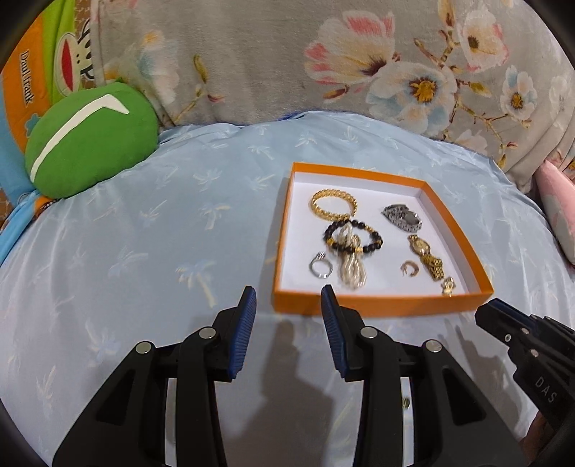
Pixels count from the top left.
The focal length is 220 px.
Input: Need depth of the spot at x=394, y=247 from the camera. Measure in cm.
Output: 21.9 cm
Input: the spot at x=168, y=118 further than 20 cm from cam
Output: yes
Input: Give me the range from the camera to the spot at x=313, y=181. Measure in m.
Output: 0.302 m
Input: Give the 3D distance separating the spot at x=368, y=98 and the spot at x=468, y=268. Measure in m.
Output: 0.388 m
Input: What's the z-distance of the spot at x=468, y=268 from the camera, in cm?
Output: 17.8 cm
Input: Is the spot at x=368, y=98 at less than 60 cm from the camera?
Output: yes
